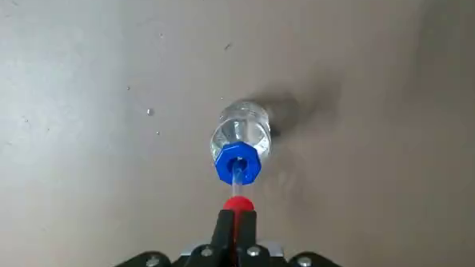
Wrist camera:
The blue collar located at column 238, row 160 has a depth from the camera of 247 mm.
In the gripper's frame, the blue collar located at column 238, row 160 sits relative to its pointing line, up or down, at 10 mm up.
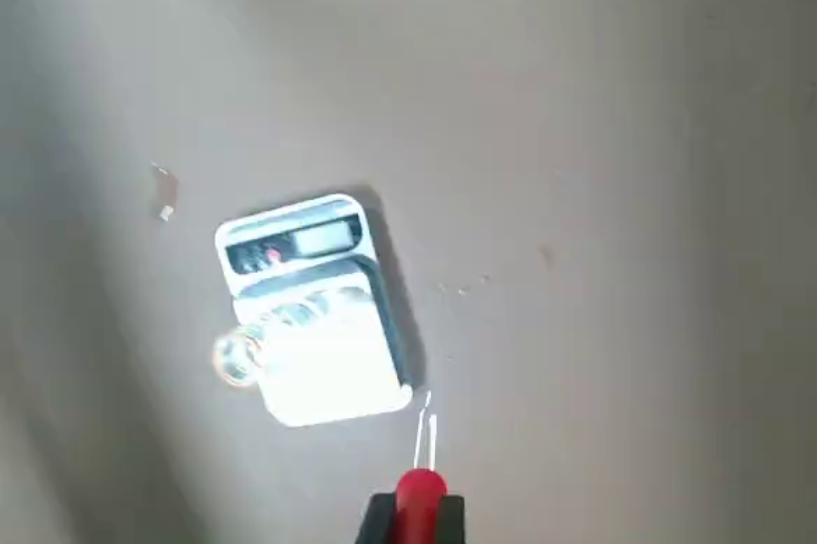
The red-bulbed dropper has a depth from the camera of 139 mm.
